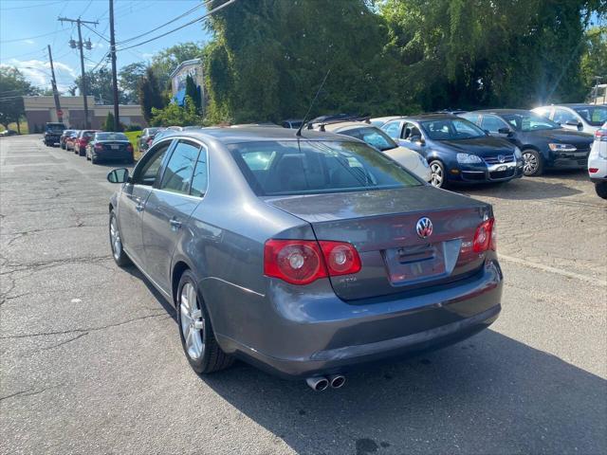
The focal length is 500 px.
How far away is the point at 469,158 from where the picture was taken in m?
10.2

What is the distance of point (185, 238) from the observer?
3.51 m

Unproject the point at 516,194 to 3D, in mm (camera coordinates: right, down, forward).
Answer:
(4270, -656, 10125)

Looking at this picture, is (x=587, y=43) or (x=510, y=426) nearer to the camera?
(x=510, y=426)

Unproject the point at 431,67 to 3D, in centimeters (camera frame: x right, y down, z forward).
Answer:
(597, -748, 2364)

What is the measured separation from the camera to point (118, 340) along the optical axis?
4109mm

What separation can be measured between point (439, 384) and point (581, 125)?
39.7 ft

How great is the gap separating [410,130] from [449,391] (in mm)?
9072

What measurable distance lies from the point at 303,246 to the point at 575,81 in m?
23.8

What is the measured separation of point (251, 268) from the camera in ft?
9.18

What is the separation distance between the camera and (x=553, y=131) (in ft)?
40.4

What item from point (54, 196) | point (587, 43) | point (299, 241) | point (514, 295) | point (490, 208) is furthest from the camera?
point (587, 43)

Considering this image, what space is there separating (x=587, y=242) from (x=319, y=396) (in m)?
5.20

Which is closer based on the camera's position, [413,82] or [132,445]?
[132,445]

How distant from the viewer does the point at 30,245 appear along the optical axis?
7.20 metres

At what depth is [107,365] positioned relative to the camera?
3.71 m

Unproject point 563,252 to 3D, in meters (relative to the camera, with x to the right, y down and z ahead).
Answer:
(3.30, 0.32, 6.40)

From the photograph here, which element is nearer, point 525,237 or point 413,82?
point 525,237

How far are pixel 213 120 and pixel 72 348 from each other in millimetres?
24825

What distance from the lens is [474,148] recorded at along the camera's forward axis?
10375 millimetres

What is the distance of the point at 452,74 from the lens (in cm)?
2277

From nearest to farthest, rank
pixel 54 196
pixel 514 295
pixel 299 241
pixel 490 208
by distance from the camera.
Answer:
1. pixel 299 241
2. pixel 490 208
3. pixel 514 295
4. pixel 54 196

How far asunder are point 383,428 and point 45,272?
15.3 ft
